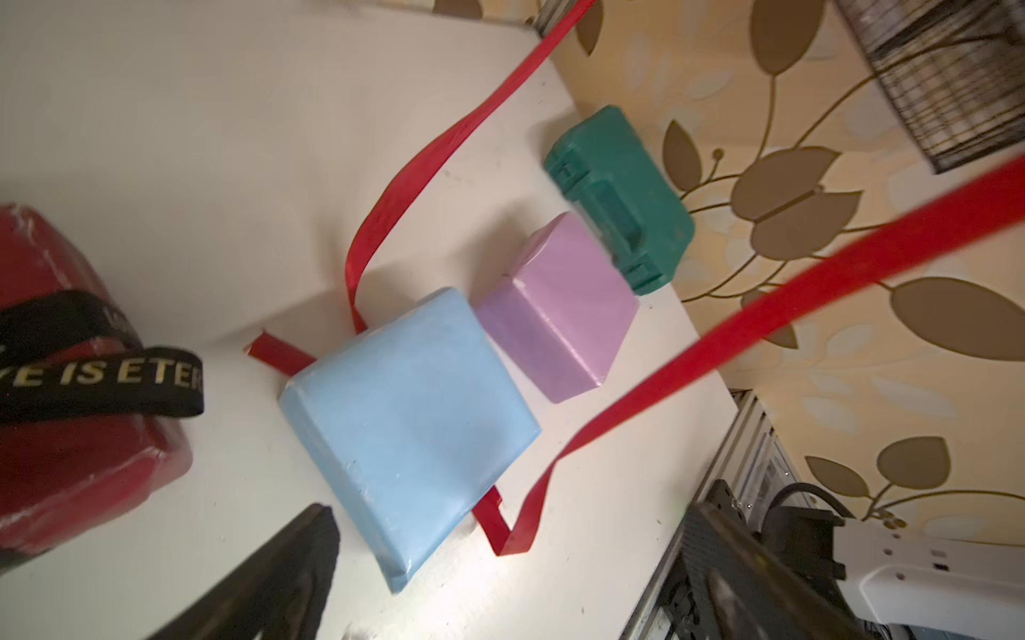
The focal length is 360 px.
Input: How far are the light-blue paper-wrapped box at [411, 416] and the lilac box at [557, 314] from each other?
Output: 15.8 centimetres
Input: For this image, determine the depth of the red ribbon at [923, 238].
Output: 8.4 centimetres
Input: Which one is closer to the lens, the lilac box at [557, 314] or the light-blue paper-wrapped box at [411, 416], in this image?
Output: The light-blue paper-wrapped box
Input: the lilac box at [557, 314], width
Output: 14.6 centimetres
